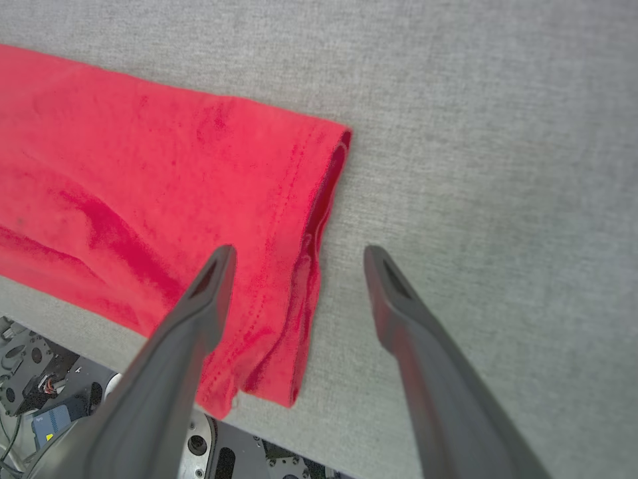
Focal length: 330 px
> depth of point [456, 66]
12.3cm.
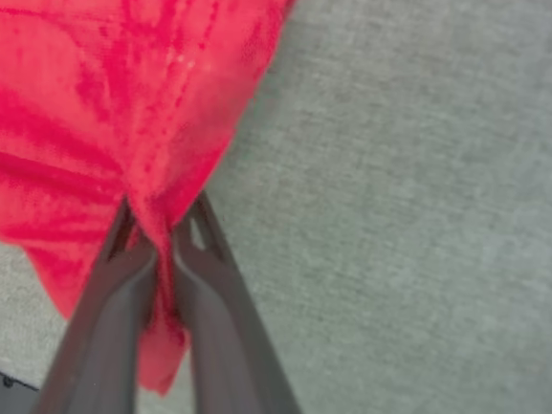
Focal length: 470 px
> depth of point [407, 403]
13.1cm.
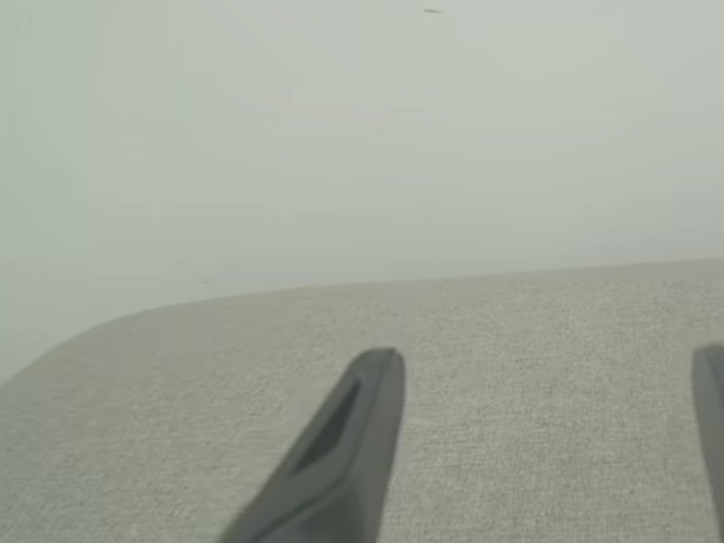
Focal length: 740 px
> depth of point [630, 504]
26.6cm.
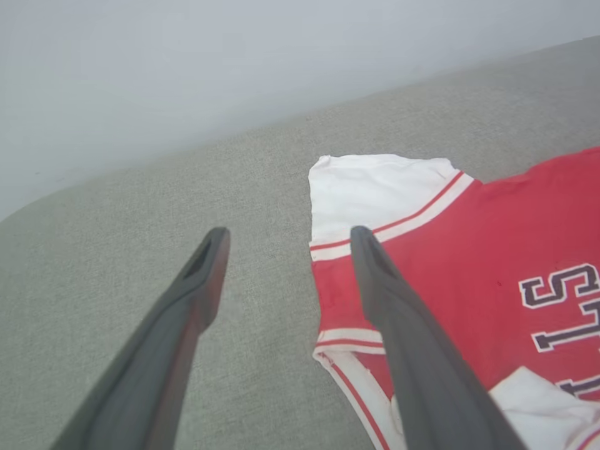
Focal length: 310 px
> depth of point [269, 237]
29.9cm.
